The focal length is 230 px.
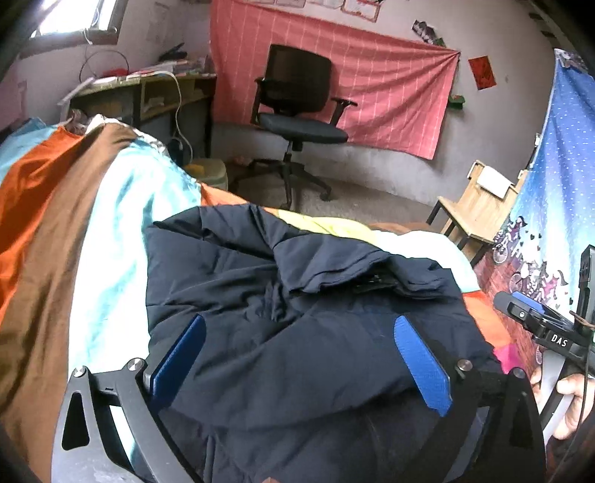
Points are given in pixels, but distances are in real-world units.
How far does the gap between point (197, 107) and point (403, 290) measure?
171.4cm

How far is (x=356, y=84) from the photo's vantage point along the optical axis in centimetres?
136.4

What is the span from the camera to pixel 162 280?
8.16 inches

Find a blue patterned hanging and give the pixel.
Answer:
(558, 185)

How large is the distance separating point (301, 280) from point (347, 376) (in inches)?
4.24

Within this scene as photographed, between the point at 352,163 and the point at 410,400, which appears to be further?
the point at 352,163

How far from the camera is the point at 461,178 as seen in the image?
1.86 m

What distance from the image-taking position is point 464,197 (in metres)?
1.20

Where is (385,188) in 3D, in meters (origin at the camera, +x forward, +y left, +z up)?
(1.968, -0.812, 0.497)

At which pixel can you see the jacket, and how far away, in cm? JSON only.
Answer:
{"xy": [296, 297], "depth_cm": 23.2}

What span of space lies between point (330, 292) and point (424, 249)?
35.2 cm

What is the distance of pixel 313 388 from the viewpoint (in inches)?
6.22

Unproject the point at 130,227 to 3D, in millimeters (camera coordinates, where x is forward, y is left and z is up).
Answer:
(272, 245, 23)

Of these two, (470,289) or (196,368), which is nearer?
(196,368)

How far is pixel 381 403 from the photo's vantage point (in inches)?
7.62

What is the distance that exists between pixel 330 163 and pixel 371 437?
6.126 feet

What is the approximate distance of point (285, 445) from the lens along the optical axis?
14.6 centimetres

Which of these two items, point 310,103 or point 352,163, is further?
point 352,163

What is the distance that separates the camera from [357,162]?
5.956 ft
